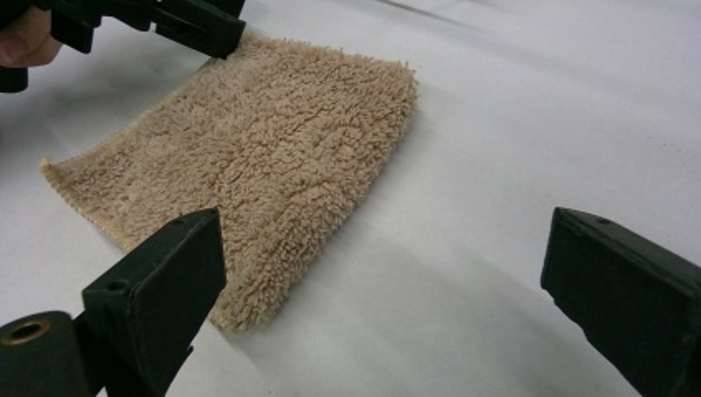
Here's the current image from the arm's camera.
Question: the surface at [643, 43] vs the surface at [665, 164], which is further away
Answer: surface at [643, 43]

Question: Which of the surface at [506, 243] and the surface at [291, 81] is the camera farther from?
Answer: surface at [291, 81]

Question: Check whether the distance from the camera to the surface at [106, 121] exceeds 10 cm.
Answer: yes

